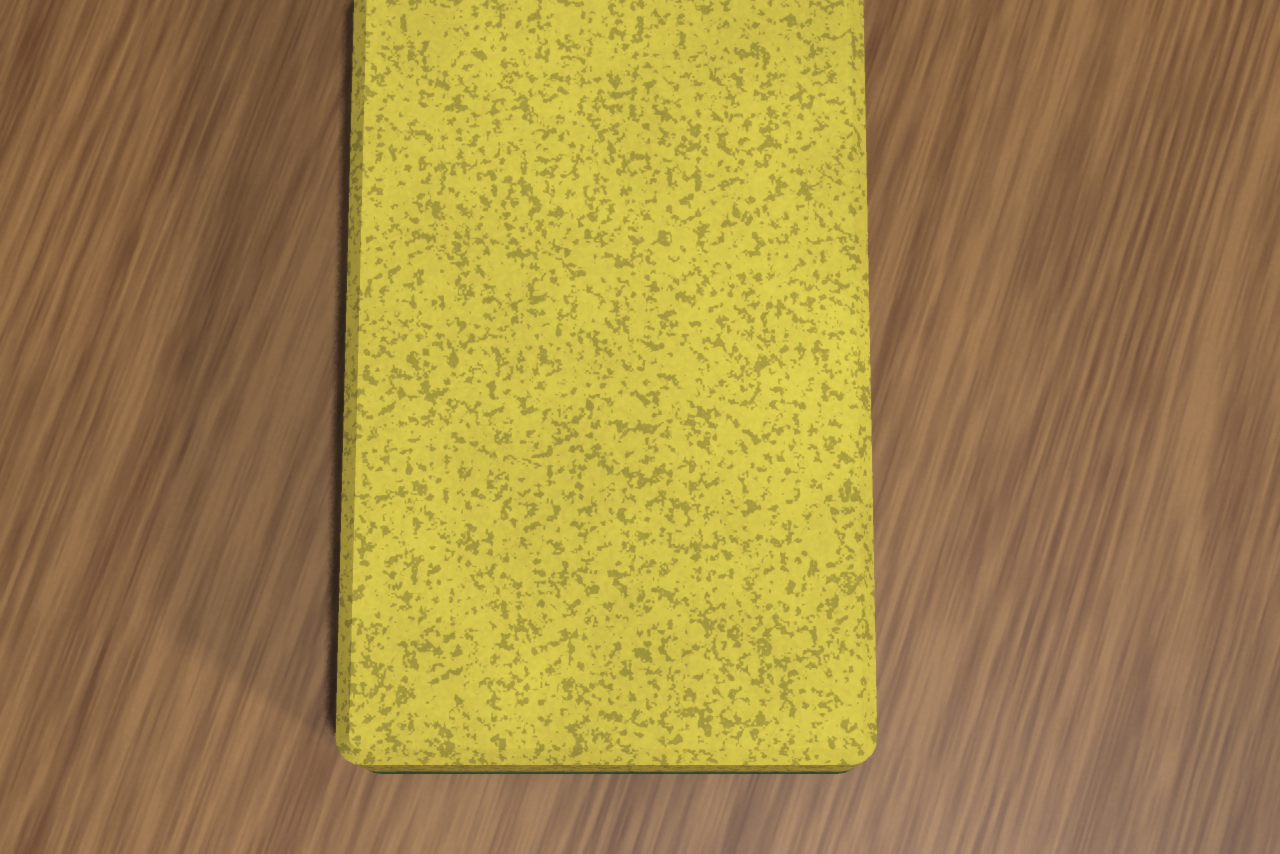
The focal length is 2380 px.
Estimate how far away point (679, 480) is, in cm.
31.4
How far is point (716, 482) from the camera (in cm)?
31.4
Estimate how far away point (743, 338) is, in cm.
31.7
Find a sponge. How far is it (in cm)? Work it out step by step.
Pixel: (607, 390)
Edges: (344, 387), (870, 387)
Span in the image = 870 - 344 = 526 px
Actual span ≈ 7.0 cm
Depth = focal length · actual span / span in the image = 2380 · 7.0 / 526 = 31.7 cm
